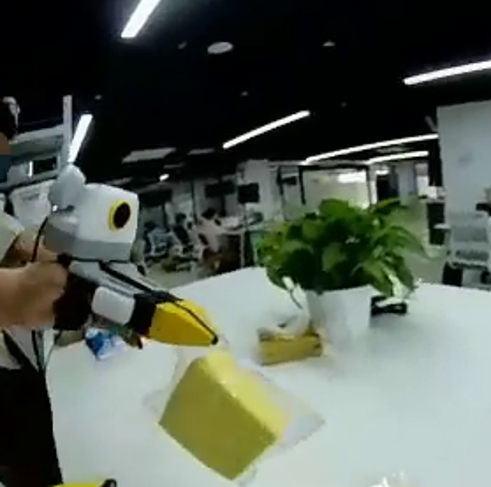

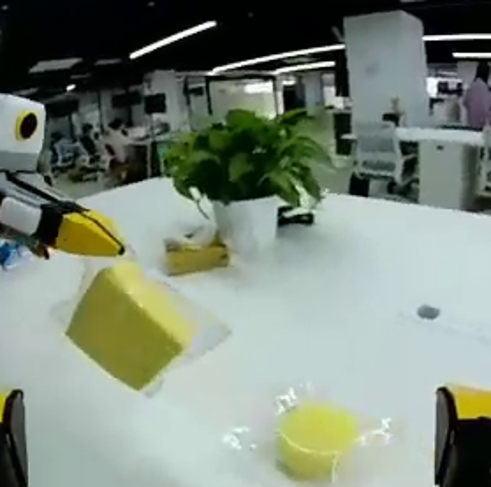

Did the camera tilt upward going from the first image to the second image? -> no
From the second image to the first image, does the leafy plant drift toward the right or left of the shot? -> right
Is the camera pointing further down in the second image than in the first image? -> yes
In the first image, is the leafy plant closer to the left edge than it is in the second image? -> no
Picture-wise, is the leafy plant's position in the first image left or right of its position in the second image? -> right
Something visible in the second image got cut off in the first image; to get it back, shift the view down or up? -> down
